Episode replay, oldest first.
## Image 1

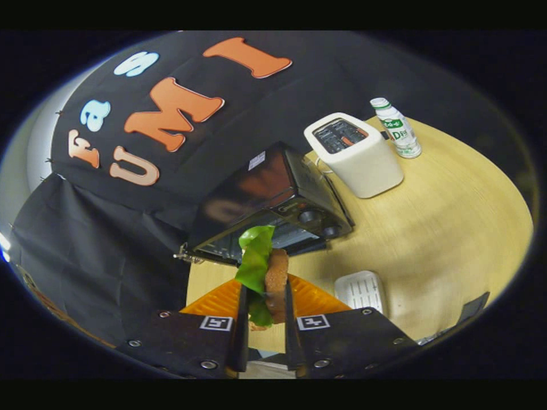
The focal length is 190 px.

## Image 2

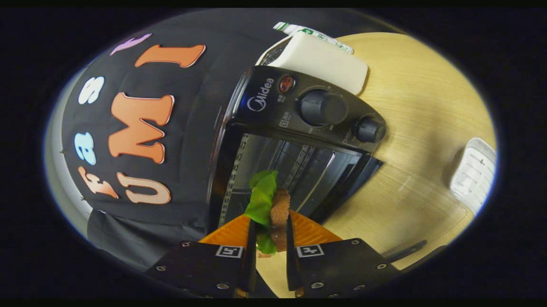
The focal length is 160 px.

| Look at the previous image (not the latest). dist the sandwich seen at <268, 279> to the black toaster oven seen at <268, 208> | 163 mm |
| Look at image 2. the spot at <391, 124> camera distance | 164 mm |
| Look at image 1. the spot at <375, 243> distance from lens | 309 mm |
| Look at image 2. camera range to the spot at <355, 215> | 187 mm |
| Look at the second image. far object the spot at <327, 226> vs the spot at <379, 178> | The spot at <327, 226> |
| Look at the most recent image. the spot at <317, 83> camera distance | 115 mm |
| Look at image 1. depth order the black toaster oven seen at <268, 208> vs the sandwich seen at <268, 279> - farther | The black toaster oven |
